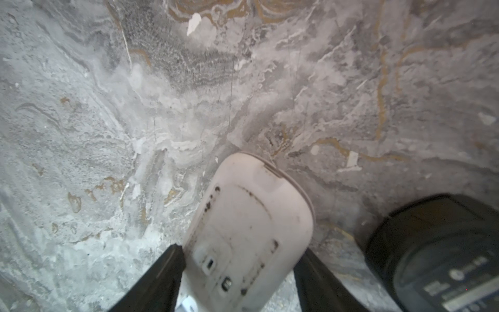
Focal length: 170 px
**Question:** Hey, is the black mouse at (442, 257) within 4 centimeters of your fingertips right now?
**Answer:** no

